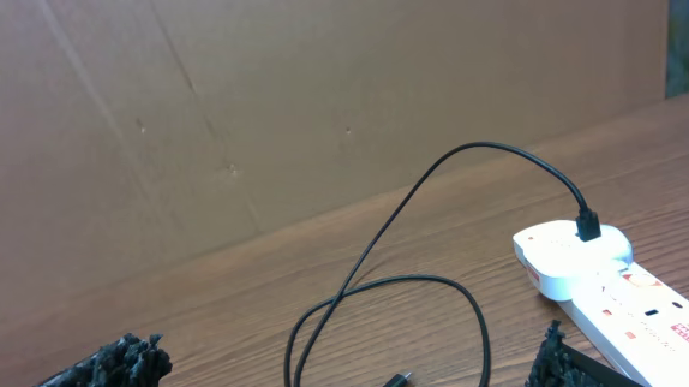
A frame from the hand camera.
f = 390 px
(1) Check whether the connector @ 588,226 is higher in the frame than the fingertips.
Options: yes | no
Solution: yes
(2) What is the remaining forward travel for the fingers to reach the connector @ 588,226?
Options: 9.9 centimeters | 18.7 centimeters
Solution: 18.7 centimeters
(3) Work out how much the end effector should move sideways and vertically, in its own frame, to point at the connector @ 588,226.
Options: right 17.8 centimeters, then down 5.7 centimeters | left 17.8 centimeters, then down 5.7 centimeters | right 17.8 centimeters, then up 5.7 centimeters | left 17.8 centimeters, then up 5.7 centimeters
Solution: right 17.8 centimeters, then down 5.7 centimeters
